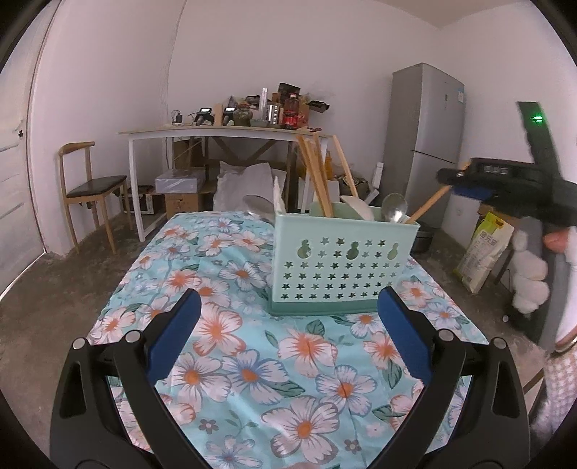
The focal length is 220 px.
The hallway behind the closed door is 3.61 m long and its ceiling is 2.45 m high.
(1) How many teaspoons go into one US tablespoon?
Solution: Three teaspoons
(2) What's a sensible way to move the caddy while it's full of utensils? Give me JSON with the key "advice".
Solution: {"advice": "Hold it firmly on both sides and keep it upright and level so the utensils don't tip out."}
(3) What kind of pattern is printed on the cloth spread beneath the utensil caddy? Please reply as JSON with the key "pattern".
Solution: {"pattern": "large flowers with leaves"}
(4) Which of these is closer to the viewer: pixel 347,339 or the steel spoon at 259,209?
Solution: pixel 347,339
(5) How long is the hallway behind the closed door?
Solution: The hallway is 3.61 m long.
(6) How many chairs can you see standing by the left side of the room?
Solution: There is one chair.
